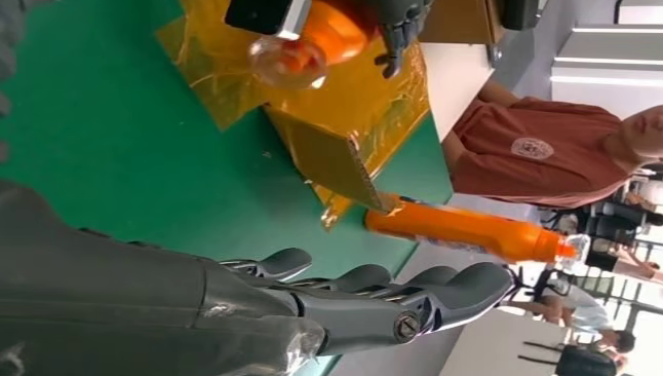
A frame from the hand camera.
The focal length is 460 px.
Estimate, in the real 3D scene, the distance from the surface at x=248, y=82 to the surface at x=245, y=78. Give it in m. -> 0.005
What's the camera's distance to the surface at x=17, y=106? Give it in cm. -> 29.8
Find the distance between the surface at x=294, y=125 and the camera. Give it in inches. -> 16.9
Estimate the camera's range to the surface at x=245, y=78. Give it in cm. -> 41.1
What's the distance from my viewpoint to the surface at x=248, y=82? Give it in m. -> 0.414
